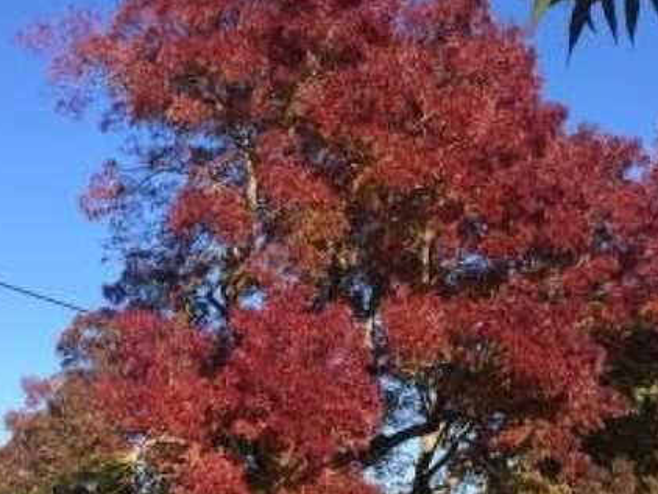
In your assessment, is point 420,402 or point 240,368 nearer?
point 240,368

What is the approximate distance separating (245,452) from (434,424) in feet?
14.4

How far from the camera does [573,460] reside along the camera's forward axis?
20.7 m

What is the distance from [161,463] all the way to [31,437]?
4.00 metres

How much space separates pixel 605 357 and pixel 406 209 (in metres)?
4.75

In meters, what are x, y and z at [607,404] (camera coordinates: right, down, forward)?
(3.79, 2.14, 20.19)

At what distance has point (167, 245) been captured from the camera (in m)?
21.5

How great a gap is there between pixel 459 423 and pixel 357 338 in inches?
178

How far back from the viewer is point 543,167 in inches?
778

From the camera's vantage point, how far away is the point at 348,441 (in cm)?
1709

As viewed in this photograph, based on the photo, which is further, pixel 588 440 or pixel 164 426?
pixel 588 440

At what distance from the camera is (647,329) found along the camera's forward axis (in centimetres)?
2366

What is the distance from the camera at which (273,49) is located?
1989 cm

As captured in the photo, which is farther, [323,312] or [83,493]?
[83,493]

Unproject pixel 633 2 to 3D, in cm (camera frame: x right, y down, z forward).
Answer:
(72, -58, 355)

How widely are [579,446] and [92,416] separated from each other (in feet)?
26.3

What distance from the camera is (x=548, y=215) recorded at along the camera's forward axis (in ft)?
63.1

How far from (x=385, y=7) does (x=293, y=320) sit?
185 inches

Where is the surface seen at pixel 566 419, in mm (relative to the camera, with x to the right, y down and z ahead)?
(3062, 2227, 19092)

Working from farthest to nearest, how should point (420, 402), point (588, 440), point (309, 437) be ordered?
point (588, 440) → point (420, 402) → point (309, 437)

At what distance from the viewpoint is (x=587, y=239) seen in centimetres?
2062

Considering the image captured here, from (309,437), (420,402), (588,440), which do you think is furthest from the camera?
(588,440)

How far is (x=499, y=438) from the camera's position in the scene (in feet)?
64.4
